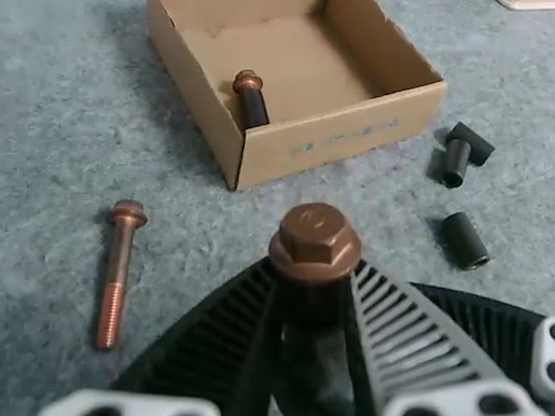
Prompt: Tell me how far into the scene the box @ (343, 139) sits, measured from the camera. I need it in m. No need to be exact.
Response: 0.31 metres

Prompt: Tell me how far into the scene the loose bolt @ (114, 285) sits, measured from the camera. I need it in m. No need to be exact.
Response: 0.24 metres

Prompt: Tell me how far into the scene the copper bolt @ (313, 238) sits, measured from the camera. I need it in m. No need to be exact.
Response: 0.11 metres

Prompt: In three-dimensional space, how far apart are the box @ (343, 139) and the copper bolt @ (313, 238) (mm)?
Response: 197 millimetres

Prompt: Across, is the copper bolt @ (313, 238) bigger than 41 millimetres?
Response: nope

